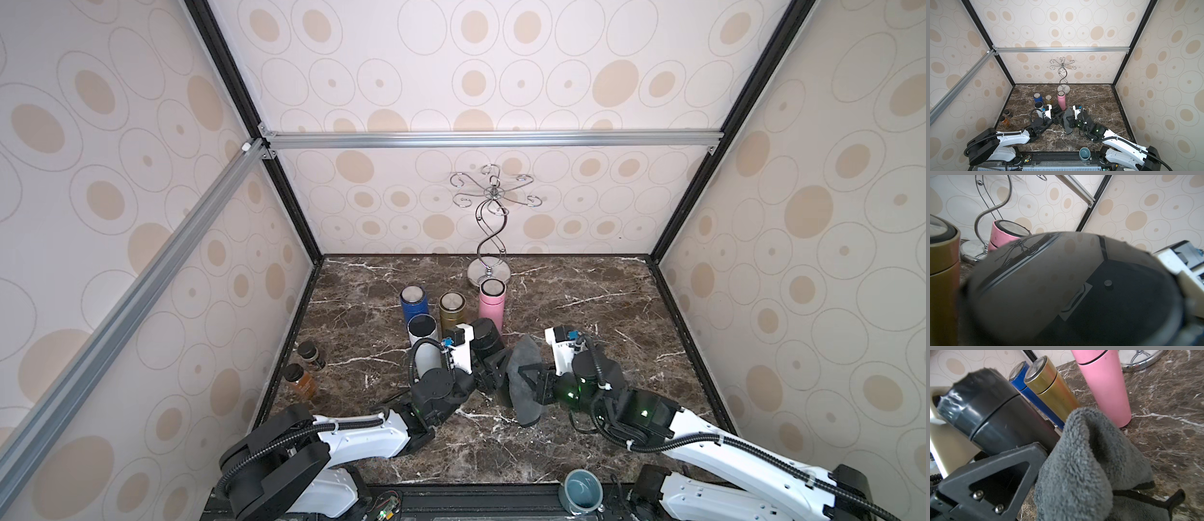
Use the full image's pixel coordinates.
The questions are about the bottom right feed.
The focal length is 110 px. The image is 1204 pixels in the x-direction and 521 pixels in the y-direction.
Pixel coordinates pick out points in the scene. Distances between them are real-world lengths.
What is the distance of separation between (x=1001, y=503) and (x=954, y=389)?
0.090 meters

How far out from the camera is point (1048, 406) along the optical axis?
255 mm

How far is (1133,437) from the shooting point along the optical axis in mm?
276

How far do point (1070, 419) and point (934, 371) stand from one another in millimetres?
691

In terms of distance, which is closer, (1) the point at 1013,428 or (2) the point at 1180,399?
(1) the point at 1013,428

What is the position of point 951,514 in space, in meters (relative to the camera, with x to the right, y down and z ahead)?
(-0.098, 0.062, 0.094)

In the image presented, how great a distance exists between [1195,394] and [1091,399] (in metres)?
0.259

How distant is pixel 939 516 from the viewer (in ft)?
0.329

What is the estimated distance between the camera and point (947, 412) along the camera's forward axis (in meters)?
0.084

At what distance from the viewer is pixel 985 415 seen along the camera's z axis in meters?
0.085

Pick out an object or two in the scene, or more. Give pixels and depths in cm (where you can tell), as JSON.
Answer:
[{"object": "marble tabletop", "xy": [1178, 418], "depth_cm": 24.2}, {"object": "gold thermos", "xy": [1052, 390], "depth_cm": 22.3}, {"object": "grey cloth", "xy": [1082, 471]}, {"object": "pink thermos", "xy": [1103, 383], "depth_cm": 20.2}, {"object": "black thermos", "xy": [1005, 423], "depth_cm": 9.1}]

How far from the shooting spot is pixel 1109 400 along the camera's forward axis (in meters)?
0.232

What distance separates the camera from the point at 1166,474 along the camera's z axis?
0.698 ft

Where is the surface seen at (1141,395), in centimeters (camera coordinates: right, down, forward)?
(20.5, -10.3, 31.3)

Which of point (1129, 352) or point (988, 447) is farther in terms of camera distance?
point (1129, 352)

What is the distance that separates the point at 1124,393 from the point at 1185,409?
0.141 meters

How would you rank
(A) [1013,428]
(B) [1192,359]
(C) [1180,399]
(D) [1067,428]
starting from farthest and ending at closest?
1. (B) [1192,359]
2. (C) [1180,399]
3. (A) [1013,428]
4. (D) [1067,428]

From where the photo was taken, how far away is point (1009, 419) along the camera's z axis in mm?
93
